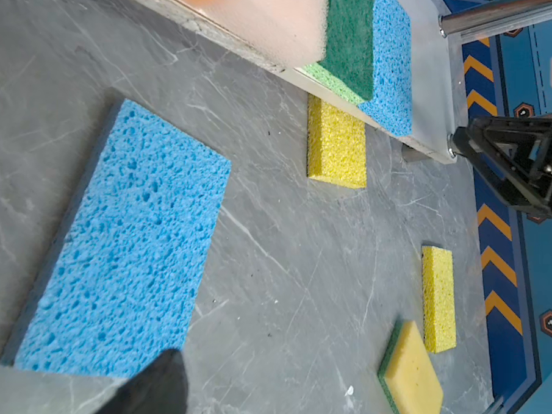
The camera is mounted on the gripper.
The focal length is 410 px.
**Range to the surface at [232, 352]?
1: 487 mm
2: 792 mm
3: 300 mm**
3

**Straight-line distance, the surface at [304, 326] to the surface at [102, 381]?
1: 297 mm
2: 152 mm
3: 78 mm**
2

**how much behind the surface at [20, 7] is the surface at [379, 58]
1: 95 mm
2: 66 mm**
1

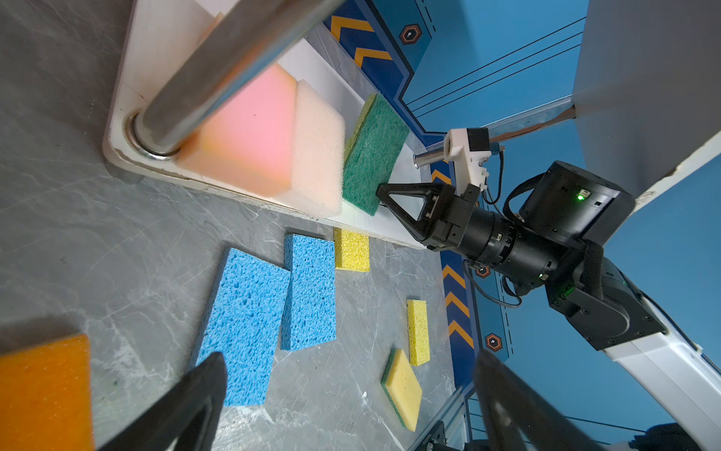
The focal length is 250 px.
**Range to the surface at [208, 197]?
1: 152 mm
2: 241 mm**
2

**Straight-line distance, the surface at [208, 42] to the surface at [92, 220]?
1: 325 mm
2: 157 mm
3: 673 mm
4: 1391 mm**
2

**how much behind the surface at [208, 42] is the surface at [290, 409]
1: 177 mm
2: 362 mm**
1

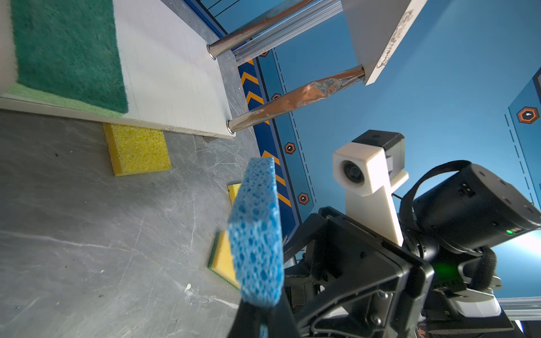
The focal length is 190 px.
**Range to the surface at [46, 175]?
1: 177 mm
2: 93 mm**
1

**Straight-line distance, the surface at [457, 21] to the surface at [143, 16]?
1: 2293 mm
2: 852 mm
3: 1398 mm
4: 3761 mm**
2

